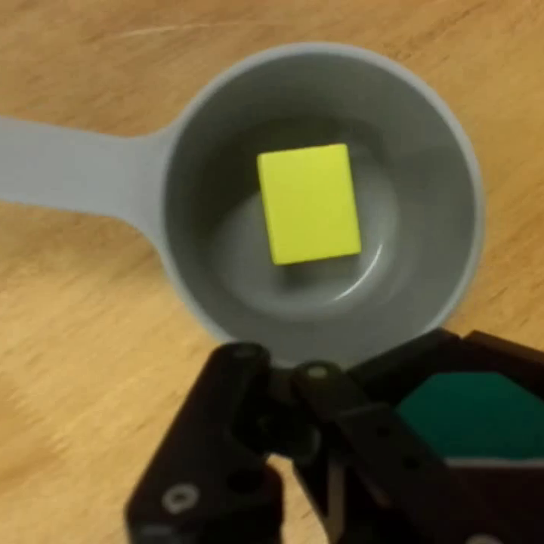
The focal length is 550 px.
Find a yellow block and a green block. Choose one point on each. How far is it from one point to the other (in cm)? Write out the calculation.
Yellow block: at (308, 203), depth ≈ 16.4 cm
Green block: at (486, 417), depth ≈ 10.6 cm
Difference in the image plane ≈ 6.1 cm
Depth difference = 16.4 − 10.6 = 5.8 cm
Distance = √(difference in the image plane² + depth difference²) = √(6.1² + 5.8²) = 8.4 cm
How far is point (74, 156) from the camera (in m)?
0.136
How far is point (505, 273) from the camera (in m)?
0.218
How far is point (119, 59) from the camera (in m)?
0.186
